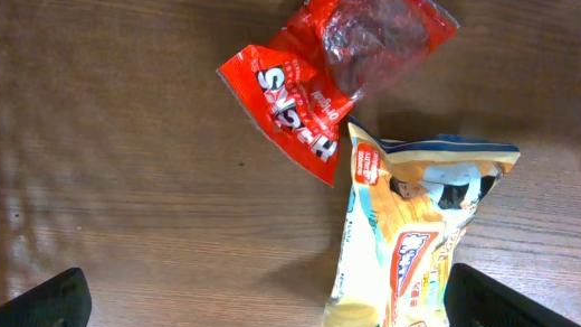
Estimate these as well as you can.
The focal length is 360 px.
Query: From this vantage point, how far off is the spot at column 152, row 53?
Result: 27.1 centimeters
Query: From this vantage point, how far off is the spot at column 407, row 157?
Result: 26.7 centimeters
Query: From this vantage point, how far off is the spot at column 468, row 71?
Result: 29.4 centimeters
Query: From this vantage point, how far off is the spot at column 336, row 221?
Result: 31.1 centimeters
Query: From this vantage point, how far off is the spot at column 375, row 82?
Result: 25.5 centimeters
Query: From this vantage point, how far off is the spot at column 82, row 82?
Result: 27.1 centimeters
